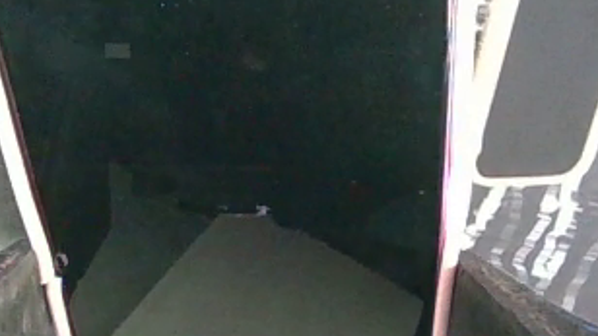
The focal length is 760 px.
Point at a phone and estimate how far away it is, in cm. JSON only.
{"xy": [226, 45], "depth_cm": 11.9}
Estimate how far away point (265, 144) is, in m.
0.127
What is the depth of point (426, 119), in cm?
12.5
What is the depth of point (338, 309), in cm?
14.3
